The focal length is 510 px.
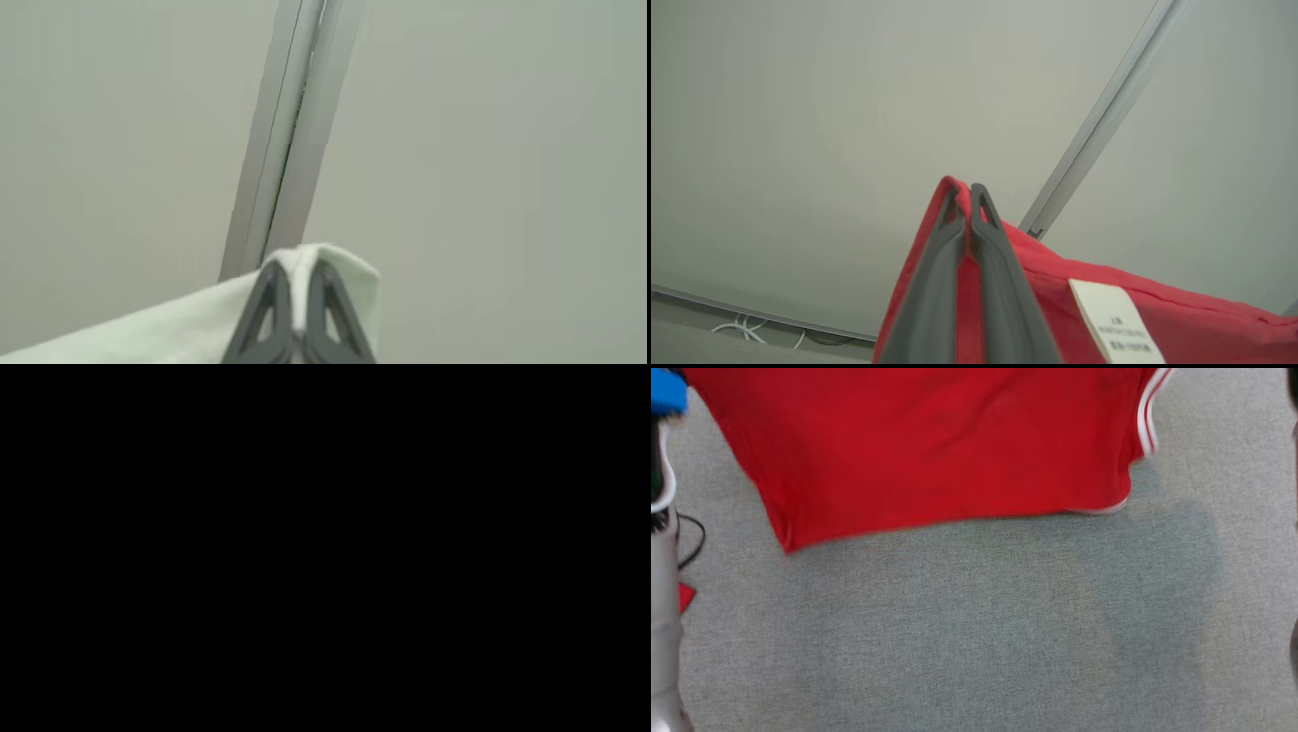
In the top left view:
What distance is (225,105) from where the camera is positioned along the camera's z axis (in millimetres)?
479

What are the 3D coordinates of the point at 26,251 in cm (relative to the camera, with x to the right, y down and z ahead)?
(-30.4, 7.0, 50.4)

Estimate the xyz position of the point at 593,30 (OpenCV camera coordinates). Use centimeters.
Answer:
(22.0, -12.3, 44.0)

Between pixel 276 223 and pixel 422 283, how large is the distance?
0.145 meters

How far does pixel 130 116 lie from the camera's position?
48.7 cm

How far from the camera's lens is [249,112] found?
479 millimetres

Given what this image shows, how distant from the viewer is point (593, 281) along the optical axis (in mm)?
444

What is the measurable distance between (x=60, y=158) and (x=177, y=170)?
120 millimetres

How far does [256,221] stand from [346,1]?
0.209m

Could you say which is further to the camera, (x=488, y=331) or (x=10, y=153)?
(x=10, y=153)

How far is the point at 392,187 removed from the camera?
0.461 m

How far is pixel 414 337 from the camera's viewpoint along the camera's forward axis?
463mm

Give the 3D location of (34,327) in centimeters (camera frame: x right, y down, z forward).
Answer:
(-30.5, 15.2, 50.8)

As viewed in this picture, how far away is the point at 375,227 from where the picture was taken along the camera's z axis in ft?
1.519

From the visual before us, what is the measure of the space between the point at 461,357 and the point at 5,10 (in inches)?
21.41

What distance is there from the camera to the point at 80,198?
19.49 inches

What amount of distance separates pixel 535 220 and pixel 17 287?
0.511 m

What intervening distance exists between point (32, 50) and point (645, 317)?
0.615 metres

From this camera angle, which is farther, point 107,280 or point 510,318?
point 107,280

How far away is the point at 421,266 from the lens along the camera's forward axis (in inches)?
18.11
